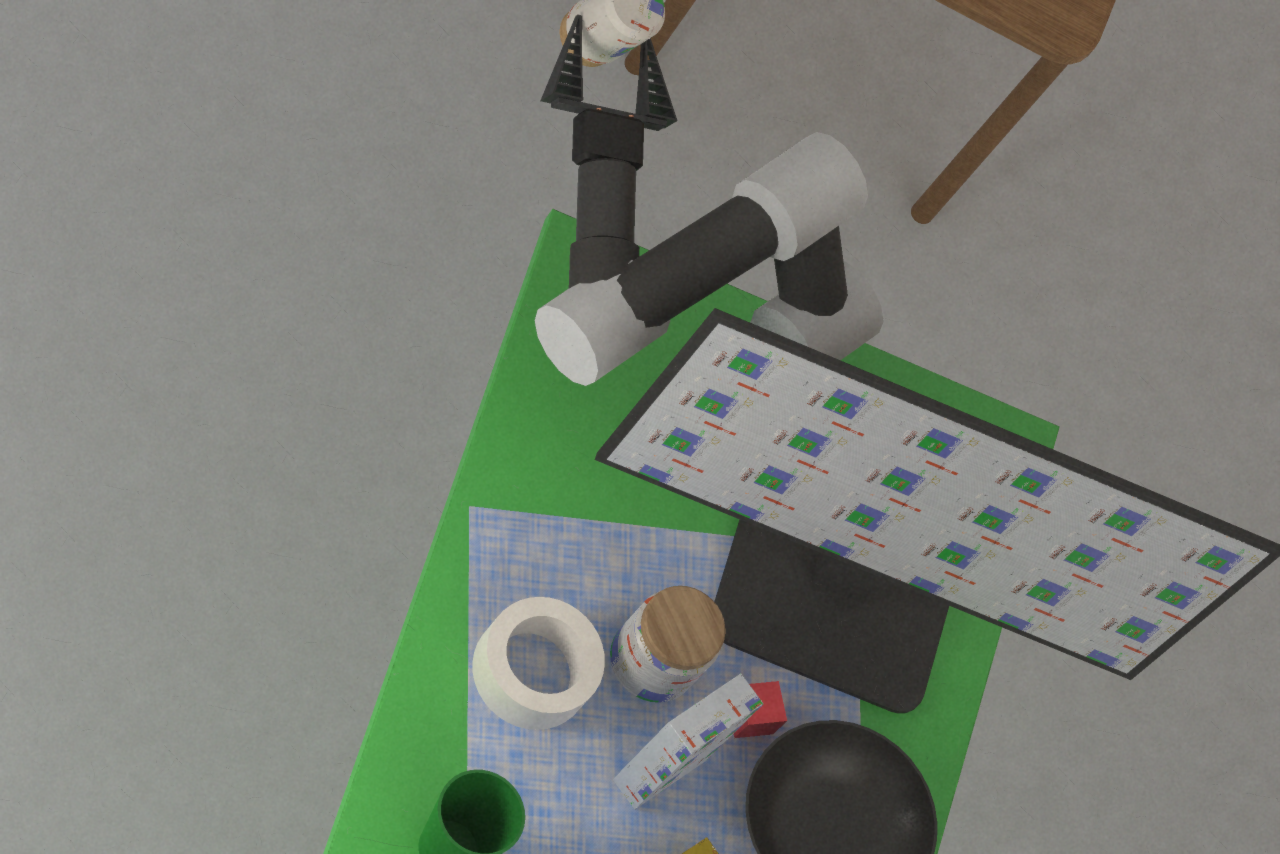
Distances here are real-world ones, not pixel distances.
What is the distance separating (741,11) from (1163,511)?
1627 mm

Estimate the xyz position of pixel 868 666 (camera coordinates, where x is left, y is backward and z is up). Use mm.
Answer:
(-216, -4723, -227)

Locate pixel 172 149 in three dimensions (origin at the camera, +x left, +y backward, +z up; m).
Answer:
(0.524, -5.587, 0.311)

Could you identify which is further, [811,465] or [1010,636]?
[1010,636]

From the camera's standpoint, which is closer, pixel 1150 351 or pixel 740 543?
pixel 740 543

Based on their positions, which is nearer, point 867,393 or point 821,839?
point 867,393

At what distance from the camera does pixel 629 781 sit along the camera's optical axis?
15.033ft

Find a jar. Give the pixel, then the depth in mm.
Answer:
(667, 643), 4565 mm

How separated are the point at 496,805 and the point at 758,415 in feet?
1.389

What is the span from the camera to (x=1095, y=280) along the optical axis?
5.901 metres

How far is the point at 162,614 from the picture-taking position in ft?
17.626

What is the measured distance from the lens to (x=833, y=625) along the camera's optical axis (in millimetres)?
4728

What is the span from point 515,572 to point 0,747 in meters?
0.845

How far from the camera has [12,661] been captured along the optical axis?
5.299 metres

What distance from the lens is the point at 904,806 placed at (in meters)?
4.663

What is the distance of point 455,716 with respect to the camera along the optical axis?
4584mm

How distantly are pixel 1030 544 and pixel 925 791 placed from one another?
0.279m

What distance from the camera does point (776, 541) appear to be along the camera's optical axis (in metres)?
4.743
